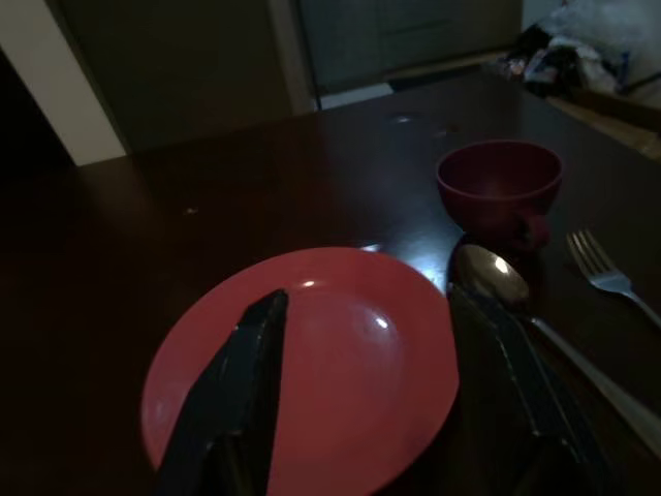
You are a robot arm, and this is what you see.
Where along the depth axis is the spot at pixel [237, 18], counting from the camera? 96.0 cm
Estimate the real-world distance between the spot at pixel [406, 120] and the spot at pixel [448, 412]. 47.9 cm
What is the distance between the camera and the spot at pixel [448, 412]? 22.2 cm
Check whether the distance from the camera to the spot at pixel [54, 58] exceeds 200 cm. no
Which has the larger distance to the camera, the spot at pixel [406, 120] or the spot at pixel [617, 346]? the spot at pixel [406, 120]
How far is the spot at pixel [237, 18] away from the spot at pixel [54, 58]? 41.7 cm
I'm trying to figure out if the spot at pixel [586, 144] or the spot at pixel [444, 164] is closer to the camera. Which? the spot at pixel [444, 164]
